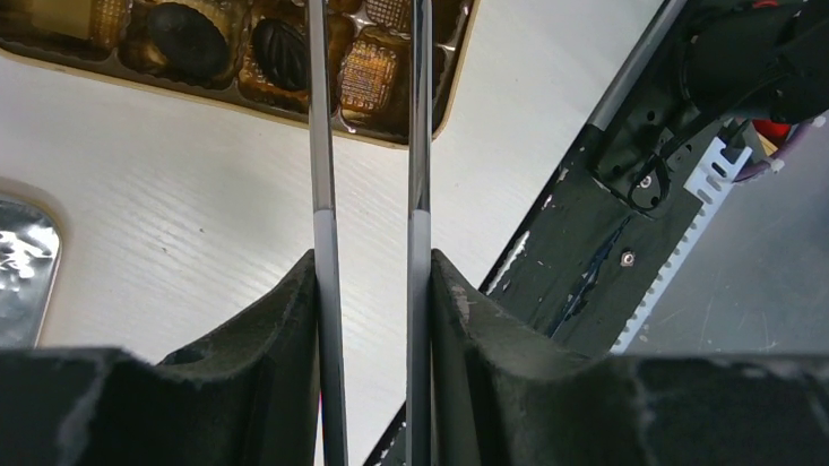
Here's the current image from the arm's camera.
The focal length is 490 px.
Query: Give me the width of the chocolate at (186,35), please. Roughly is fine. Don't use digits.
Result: twenty-two millimetres
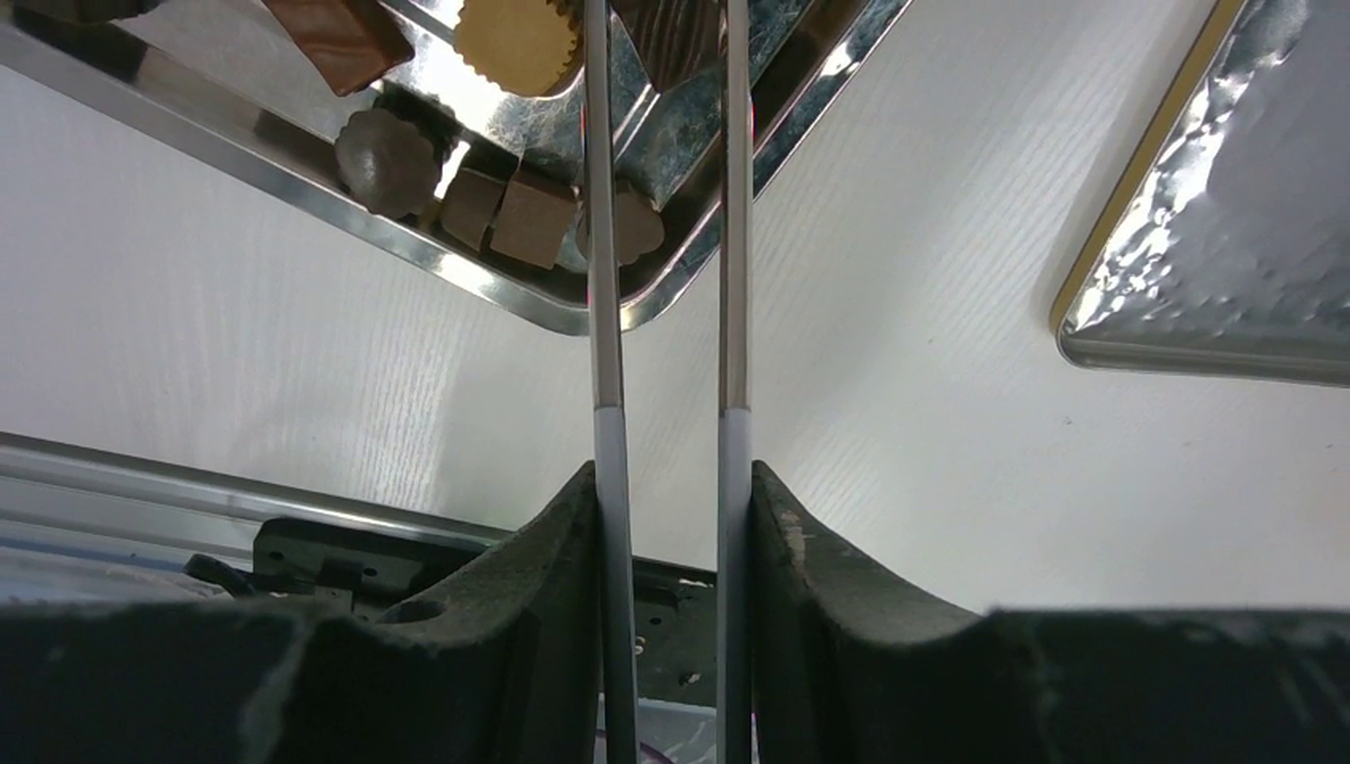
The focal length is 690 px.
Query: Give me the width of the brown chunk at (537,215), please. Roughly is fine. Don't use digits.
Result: twenty millimetres
